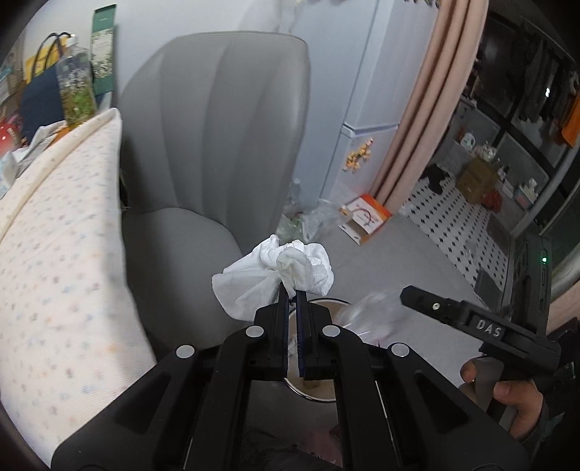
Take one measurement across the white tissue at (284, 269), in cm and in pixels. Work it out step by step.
Actual size ≈ 7.9 cm
Edge pixels: (214, 293), (327, 255)
Apparent size = √((327 − 214)² + (293 − 255)²) = 119 px
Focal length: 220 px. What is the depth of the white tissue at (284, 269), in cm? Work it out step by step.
Depth = focal length × actual size / apparent size = 220 × 7.9 / 119 = 14.6 cm
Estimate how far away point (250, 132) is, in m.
0.373
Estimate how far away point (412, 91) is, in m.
0.811
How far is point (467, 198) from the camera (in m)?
1.774
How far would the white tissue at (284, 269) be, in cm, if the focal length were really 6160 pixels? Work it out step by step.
Depth = focal length × actual size / apparent size = 6160 × 7.9 / 119 = 408.9 cm
